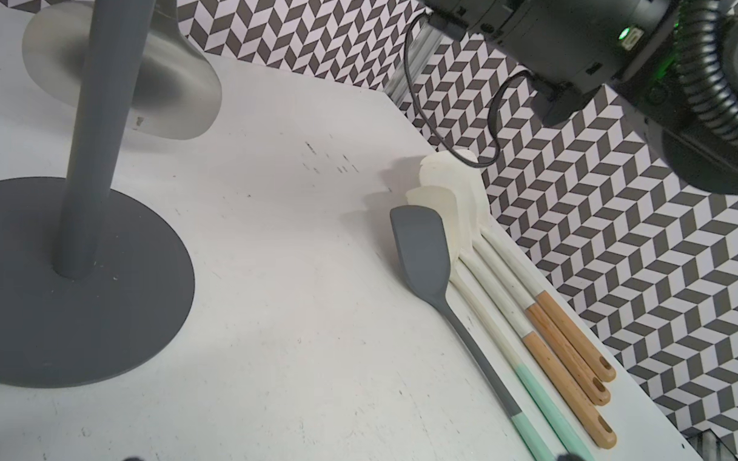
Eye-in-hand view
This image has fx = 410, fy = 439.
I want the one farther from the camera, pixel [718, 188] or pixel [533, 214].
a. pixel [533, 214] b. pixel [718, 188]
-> a. pixel [533, 214]
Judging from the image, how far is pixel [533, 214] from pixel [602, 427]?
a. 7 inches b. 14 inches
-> b. 14 inches
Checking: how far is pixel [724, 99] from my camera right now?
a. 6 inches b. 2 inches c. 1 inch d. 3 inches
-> a. 6 inches
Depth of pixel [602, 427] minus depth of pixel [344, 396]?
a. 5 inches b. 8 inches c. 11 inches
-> a. 5 inches
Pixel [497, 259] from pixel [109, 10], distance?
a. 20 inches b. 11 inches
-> a. 20 inches
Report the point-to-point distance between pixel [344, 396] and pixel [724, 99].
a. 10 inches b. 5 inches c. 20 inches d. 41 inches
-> a. 10 inches
